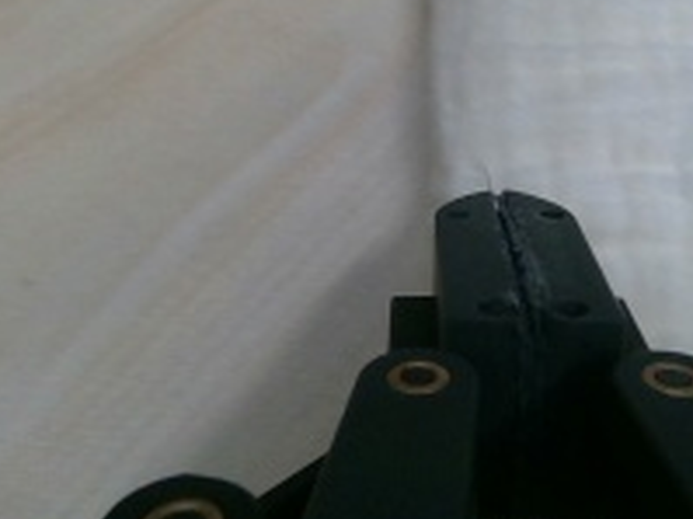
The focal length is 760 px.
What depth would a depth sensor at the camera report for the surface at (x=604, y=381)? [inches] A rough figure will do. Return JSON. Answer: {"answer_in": 3}
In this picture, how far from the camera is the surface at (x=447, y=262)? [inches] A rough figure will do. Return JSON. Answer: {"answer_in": 3}
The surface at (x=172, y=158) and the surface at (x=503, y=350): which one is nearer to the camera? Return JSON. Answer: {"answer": "surface at (x=503, y=350)"}
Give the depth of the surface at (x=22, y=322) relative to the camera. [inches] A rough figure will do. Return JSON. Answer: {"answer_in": 5}
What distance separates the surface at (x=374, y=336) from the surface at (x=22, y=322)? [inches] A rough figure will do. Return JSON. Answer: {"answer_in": 2}
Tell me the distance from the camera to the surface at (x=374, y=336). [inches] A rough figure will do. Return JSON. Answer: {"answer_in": 5}
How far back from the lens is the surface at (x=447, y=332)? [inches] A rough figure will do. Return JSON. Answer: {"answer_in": 3}
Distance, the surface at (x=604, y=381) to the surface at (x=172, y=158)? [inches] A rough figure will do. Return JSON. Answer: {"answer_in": 3}
